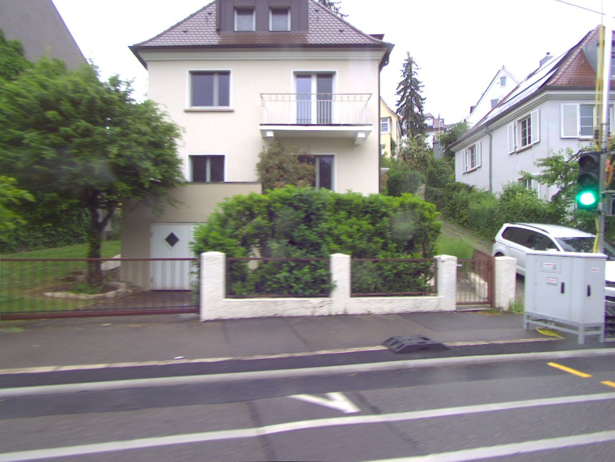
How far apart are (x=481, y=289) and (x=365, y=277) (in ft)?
11.8

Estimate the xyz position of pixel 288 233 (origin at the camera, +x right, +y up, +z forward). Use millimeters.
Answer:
(-386, -60, 7590)

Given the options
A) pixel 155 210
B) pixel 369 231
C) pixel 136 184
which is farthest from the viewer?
pixel 155 210

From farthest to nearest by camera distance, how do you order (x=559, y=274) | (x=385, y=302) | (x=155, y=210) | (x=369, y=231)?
(x=155, y=210)
(x=369, y=231)
(x=385, y=302)
(x=559, y=274)

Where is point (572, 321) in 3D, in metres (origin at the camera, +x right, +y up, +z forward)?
(4.17, -1.37, 6.20)

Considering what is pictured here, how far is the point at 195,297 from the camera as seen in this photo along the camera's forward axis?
683 centimetres

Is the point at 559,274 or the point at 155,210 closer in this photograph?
the point at 559,274

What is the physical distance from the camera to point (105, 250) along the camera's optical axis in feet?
47.9

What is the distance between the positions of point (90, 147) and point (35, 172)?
4.12 feet

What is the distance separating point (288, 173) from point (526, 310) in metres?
8.27

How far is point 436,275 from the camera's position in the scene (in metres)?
7.99

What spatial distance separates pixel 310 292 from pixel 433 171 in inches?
935

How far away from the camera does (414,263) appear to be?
26.7 ft

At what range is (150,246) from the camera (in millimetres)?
11685

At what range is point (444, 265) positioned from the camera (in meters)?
7.91

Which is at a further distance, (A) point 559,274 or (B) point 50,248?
(B) point 50,248

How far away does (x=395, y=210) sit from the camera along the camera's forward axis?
8159 millimetres

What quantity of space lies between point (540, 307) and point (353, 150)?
8844mm

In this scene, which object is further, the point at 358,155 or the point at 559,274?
the point at 358,155

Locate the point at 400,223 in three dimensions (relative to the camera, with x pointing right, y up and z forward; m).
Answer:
(1.94, 0.15, 8.07)

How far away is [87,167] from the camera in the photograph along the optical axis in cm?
924

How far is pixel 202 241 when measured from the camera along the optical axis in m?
6.85

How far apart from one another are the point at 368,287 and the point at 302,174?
6326 millimetres
